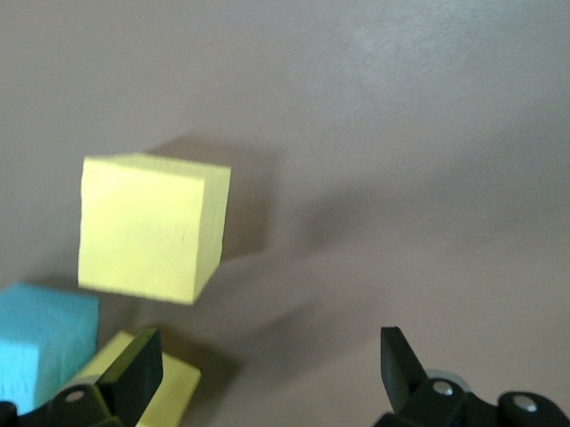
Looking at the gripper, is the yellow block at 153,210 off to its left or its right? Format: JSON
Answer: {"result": "left"}
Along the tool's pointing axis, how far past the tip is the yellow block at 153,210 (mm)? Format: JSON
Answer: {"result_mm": 25}
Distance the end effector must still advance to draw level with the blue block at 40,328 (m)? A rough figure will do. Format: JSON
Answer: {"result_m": 0.05}
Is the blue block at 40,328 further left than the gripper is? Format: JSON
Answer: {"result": true}
